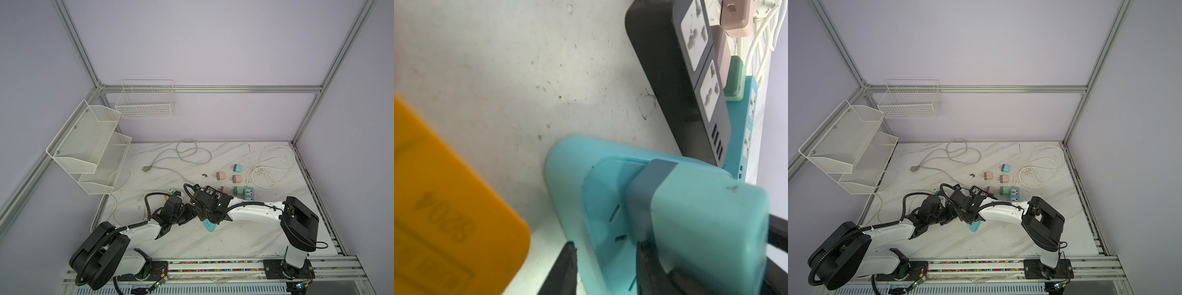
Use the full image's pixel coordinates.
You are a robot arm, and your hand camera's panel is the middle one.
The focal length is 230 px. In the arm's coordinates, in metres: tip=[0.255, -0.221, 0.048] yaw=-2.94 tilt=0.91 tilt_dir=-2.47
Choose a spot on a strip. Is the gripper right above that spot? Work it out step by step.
Strip: pixel (599, 192)
Going straight down, the gripper lands at: (602, 253)
Offset right in the image: about -0.002 m
Offset up in the image: about 0.025 m
Image right, in the arm's axes = (cos(yaw), sin(yaw)) = (cos(-2.94), sin(-2.94)) = (-0.980, -0.200)
Image up, in the arm's axes = (-sin(yaw), cos(yaw)) = (0.200, -0.980)
Move = offset right * image right + offset up * image up = -0.002 * (-0.980, -0.200) + 0.025 * (0.200, -0.980) = (0.007, -0.024) m
Target = tip + move = (0.255, -0.221) + (0.007, -0.024) = (0.262, -0.245) m
Distance to move = sqrt(0.007^2 + (-0.024)^2) = 0.025 m
Lined up (within 0.02 m)? 0.025 >= 0.02, so no
